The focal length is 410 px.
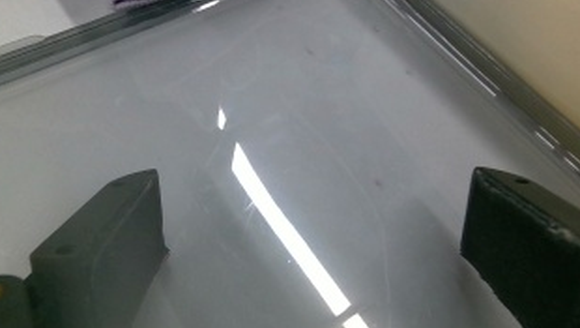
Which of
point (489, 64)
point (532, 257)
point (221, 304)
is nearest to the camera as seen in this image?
point (532, 257)

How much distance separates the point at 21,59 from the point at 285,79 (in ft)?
0.294

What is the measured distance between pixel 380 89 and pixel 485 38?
4.0 cm

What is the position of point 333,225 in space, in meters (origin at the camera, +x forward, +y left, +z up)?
(0.110, -0.012, -0.017)

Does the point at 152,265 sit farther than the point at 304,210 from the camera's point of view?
No

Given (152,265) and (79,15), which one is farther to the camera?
(79,15)

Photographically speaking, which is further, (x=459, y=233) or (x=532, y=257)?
(x=459, y=233)

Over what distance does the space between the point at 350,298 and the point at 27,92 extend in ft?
0.390

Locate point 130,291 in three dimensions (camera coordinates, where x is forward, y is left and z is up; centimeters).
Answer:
(7.1, 2.8, -2.3)

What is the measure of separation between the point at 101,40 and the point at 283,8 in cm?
6.6

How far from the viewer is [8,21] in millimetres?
146

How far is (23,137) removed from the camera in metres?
0.121

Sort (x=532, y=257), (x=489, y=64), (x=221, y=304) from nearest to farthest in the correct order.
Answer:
1. (x=532, y=257)
2. (x=221, y=304)
3. (x=489, y=64)

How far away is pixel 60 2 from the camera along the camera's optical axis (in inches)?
5.96

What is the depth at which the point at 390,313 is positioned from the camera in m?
0.099

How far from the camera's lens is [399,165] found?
120mm

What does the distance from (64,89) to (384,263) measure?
113 mm

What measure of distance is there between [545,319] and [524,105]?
0.082m

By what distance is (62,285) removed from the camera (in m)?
0.056

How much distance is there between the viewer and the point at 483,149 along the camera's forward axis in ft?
0.405

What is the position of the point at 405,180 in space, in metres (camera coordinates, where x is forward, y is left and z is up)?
(0.118, -0.033, -0.005)

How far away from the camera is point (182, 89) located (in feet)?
0.433

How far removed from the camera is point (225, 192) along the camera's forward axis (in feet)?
0.375
